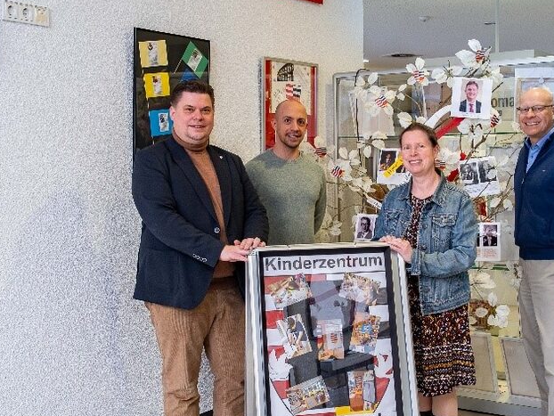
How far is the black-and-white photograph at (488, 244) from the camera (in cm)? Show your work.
Endpoints: (489, 222), (488, 262)
Physical span ≈ 19.6 cm
Span in pixels = √((489 - 488)² + (262 - 222)²) = 40 px
Focal length ≈ 800 px
Distance from the camera = focal length · physical span / span in pixels = 800 · 19.6 / 40 = 392.0 cm
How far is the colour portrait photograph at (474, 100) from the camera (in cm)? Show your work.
Endpoints: (472, 77), (472, 118)
Physical span ≈ 19.8 cm
Span in pixels = 118 - 77 = 41 px
Distance from the camera = focal length · physical span / span in pixels = 800 · 19.8 / 41 = 386.3 cm
